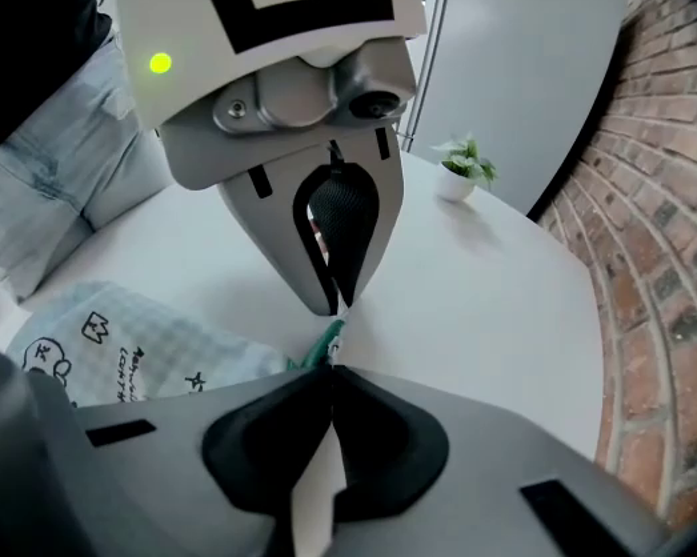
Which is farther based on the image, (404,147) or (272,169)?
(404,147)

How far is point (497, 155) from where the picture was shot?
19.97 inches

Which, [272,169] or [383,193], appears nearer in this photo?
[272,169]

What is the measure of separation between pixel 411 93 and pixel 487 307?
176 millimetres

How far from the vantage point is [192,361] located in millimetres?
100

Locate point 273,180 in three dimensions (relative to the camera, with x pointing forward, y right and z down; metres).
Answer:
(0.091, -0.037, -0.050)

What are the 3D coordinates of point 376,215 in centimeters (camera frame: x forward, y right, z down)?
(12.3, 1.8, -4.0)

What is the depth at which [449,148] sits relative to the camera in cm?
21.5

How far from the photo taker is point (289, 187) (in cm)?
9.5

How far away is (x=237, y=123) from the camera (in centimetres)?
5.9

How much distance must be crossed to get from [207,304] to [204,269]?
1.42 inches

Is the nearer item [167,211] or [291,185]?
[291,185]

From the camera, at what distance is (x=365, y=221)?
0.407ft

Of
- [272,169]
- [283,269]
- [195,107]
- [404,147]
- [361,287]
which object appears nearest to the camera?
[195,107]

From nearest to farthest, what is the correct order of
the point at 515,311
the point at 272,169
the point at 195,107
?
the point at 195,107
the point at 272,169
the point at 515,311

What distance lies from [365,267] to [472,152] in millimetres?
231

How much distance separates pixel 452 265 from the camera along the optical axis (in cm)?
18.9

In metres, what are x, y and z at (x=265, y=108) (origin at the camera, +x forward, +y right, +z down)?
(0.059, -0.031, -0.065)

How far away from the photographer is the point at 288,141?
82 mm

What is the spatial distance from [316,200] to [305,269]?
0.184 ft

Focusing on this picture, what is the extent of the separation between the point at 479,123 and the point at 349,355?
2.506ft

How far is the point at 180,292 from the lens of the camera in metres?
0.133

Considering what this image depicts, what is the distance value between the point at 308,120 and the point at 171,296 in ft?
0.536
